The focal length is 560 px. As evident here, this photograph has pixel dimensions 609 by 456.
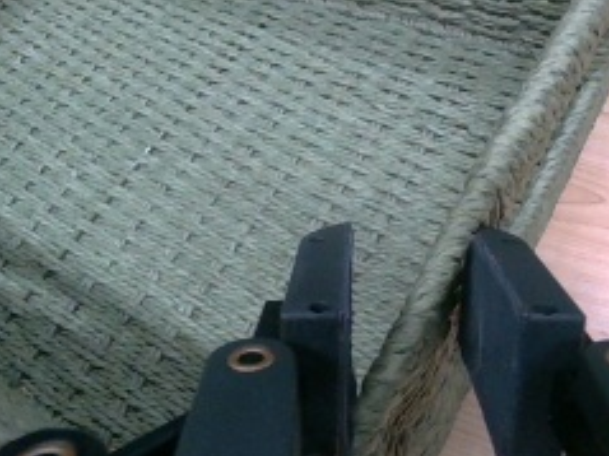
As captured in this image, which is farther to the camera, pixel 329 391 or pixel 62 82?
pixel 62 82

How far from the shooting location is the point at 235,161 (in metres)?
0.27

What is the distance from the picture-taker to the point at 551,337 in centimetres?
7.2

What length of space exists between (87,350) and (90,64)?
17.6 centimetres

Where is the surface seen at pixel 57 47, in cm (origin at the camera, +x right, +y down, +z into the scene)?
(-14.3, -10.5, 33.9)

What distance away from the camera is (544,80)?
0.14m

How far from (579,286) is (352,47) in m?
0.17

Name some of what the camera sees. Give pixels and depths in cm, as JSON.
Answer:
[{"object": "basket", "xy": [133, 136], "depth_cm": 29.1}]

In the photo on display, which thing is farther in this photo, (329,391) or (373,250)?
(373,250)

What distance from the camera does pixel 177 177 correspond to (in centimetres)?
27.1

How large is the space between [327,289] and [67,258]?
0.20 m

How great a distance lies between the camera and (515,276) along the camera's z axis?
0.08 m

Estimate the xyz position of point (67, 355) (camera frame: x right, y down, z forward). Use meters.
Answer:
(-0.093, 0.051, 0.226)

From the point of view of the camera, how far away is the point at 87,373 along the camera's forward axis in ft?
0.72

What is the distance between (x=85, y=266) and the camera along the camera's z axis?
0.819 feet

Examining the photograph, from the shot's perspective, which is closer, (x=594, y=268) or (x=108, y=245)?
(x=594, y=268)

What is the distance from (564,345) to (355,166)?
0.19m

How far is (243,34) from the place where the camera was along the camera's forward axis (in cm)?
31.3
